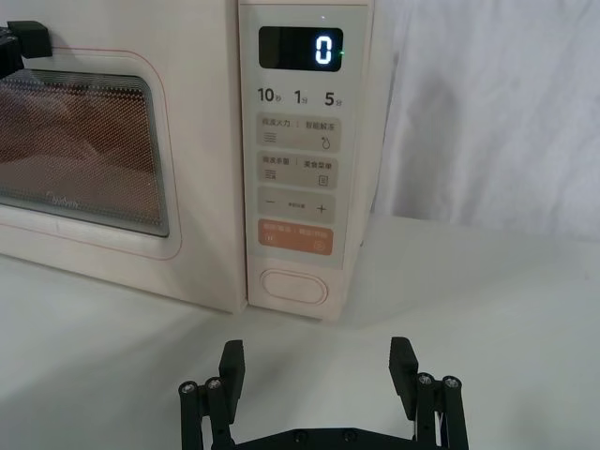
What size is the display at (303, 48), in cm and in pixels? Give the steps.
Physical size ≈ 5.2 cm
Endpoints: (259, 47), (342, 50)
Size in the image = √((342 - 259)² + (50 - 47)²) = 83 px
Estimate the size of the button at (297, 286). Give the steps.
Physical size ≈ 5.6 cm
Endpoints: (261, 280), (327, 292)
Size in the image = √((327 - 261)² + (292 - 280)²) = 67 px
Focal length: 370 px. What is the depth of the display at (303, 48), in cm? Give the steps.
Distance = focal length · physical size / size in the image = 370 · 5.2 / 83 = 23.2 cm
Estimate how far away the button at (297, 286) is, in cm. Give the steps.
Distance = focal length · physical size / size in the image = 370 · 5.6 / 67 = 30.9 cm
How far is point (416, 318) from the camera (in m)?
0.340
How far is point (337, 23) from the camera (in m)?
0.212
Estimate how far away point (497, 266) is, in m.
0.423
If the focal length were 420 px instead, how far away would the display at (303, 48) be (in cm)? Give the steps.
Distance = focal length · physical size / size in the image = 420 · 5.2 / 83 = 26.3 cm
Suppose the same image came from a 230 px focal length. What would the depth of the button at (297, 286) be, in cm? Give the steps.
Distance = focal length · physical size / size in the image = 230 · 5.6 / 67 = 19.2 cm
